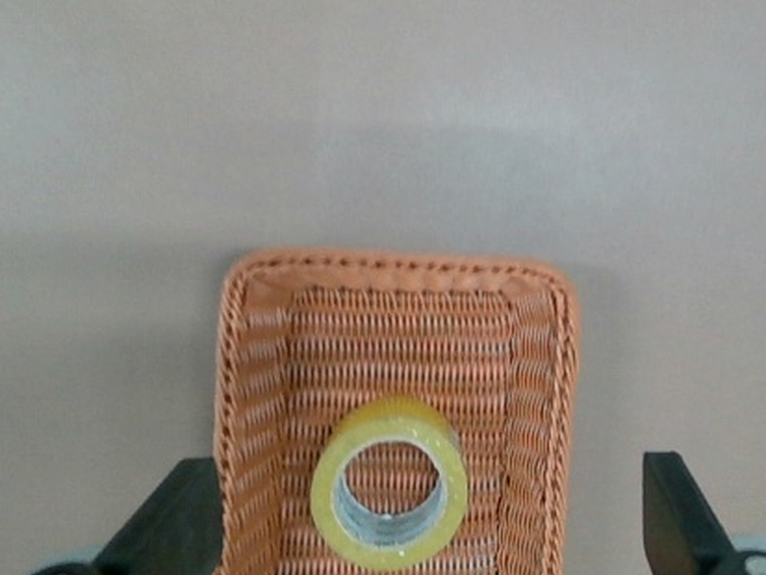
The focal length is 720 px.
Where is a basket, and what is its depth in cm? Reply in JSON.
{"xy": [329, 332], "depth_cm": 54.1}
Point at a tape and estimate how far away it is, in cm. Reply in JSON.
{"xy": [373, 540], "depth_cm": 51.8}
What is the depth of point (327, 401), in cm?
54.4
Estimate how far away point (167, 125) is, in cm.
53.2
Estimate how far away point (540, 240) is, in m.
0.555
